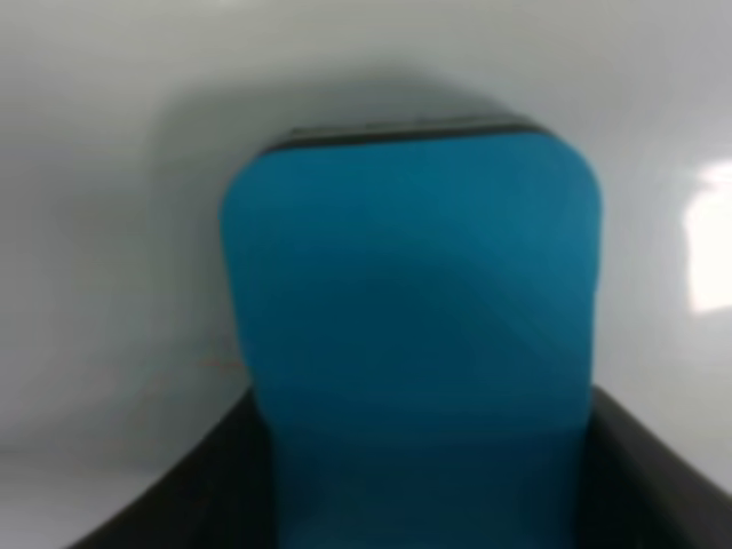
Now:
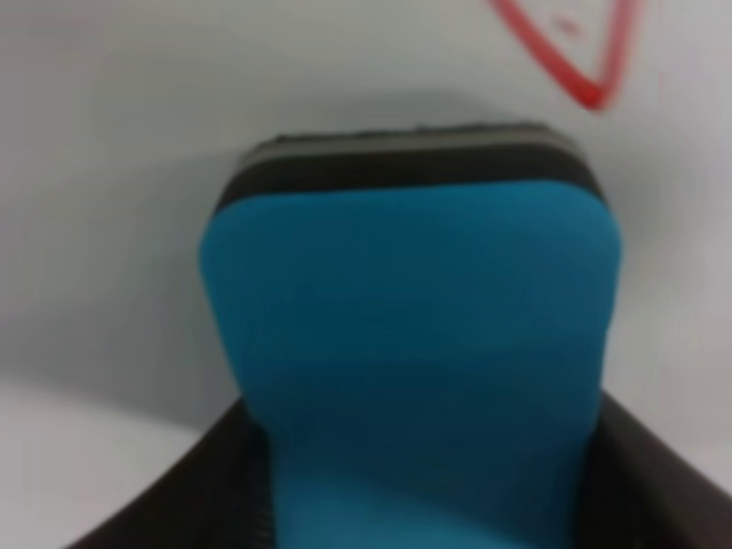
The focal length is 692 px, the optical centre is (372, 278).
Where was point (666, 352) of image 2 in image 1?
out of view
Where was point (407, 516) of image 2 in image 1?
out of view
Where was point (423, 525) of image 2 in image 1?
out of view
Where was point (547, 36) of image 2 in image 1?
out of view
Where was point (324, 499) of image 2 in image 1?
out of view
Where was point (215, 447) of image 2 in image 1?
on the gripper
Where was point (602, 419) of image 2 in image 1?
on the gripper
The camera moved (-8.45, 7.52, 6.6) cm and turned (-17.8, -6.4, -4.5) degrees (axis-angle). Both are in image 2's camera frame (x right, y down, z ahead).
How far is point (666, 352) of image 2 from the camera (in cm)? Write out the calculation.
Match in image 1: out of view, so can't triangulate
Depth by eye ≈ 12.2 cm
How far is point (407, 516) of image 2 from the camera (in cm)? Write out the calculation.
Match in image 1: out of view, so can't triangulate
Depth by eye ≈ 10.7 cm
